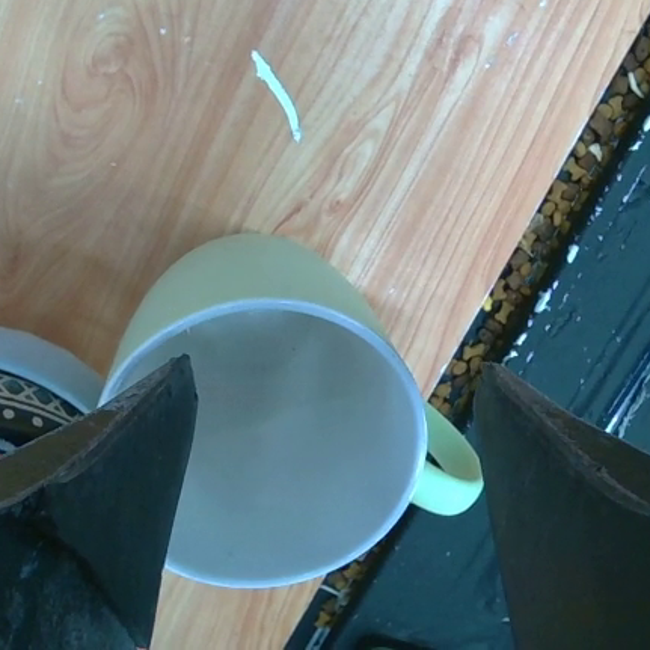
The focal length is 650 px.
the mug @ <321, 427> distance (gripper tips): 5.7 cm.
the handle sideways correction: 3.3 cm to the right.
